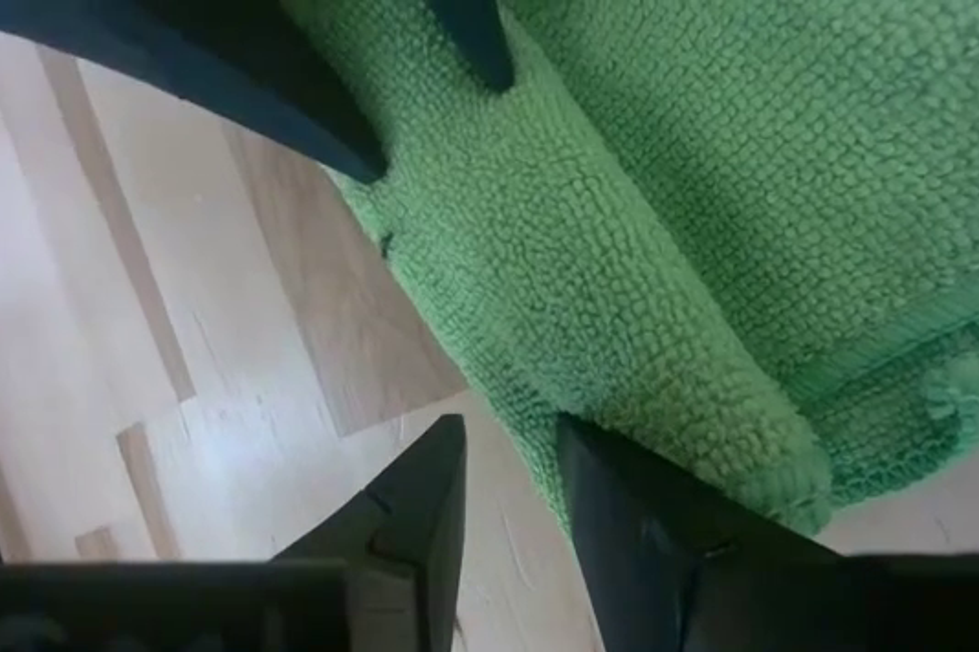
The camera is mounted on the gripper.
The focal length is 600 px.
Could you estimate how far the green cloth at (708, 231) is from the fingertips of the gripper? 4.9 centimetres
